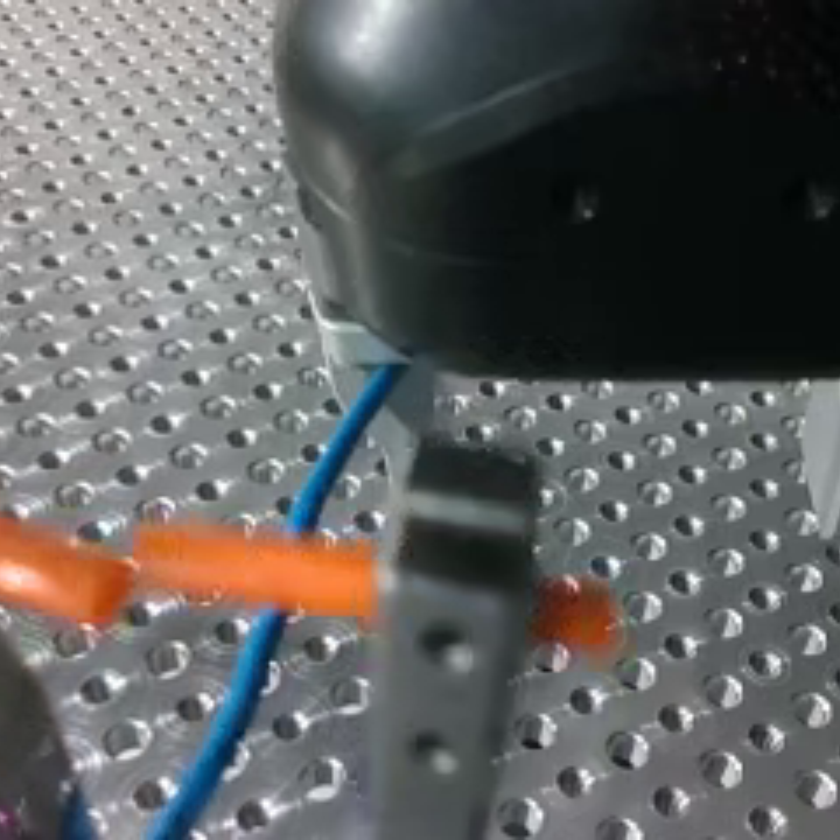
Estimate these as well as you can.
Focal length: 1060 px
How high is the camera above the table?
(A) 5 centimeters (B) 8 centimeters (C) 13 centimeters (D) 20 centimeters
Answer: (D) 20 centimeters
